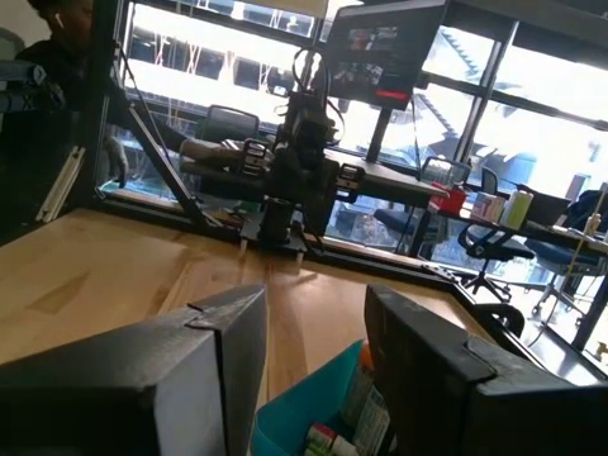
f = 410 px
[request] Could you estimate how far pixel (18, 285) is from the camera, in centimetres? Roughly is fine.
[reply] It's about 44 centimetres away.
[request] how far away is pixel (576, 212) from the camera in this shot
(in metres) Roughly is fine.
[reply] Estimated at 3.03 metres.
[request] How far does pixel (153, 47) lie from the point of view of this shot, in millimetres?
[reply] Estimated at 3259 millimetres.
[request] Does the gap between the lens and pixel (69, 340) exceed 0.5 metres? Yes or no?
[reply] No.
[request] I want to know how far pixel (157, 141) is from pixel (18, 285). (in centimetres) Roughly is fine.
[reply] Around 38 centimetres.
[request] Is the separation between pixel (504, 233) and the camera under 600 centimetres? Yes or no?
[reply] Yes.
